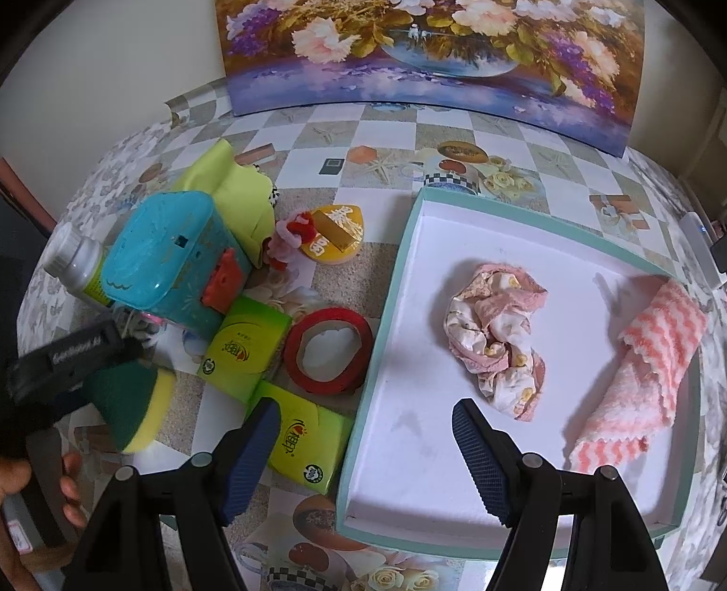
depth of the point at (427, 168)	26 centimeters
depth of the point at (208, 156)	18 centimeters
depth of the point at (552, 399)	16 centimeters
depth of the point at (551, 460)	14 centimeters
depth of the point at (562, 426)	15 centimeters
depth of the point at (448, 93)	30 centimeters
